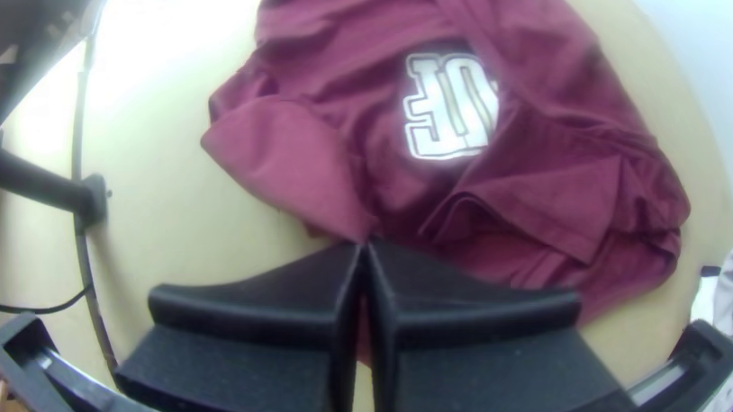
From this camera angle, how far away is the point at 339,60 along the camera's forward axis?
0.713 feet

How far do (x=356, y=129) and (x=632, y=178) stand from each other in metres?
0.23

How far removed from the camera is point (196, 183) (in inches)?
8.10

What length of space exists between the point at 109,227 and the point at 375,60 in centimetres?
26.7

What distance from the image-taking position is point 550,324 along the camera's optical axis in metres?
0.04

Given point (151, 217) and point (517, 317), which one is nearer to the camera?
point (517, 317)

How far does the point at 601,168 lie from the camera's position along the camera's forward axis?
7.51 inches

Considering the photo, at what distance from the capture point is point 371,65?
0.22 meters

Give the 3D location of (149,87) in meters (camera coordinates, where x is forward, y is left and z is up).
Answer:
(0.222, 0.206, 0.103)

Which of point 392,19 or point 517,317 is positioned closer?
point 517,317

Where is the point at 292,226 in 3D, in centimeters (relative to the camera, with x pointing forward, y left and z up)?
(20.1, 4.9, -1.4)

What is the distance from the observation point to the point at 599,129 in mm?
196

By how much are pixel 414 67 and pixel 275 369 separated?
231mm

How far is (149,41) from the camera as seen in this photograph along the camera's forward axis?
232 mm

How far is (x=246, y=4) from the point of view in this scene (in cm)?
23.7

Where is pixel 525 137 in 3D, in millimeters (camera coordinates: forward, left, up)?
(200, -116, 47)

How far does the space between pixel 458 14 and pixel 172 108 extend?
0.876 feet

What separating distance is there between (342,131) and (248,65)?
9.6 centimetres

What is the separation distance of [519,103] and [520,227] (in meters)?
0.09

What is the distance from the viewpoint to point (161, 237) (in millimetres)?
198
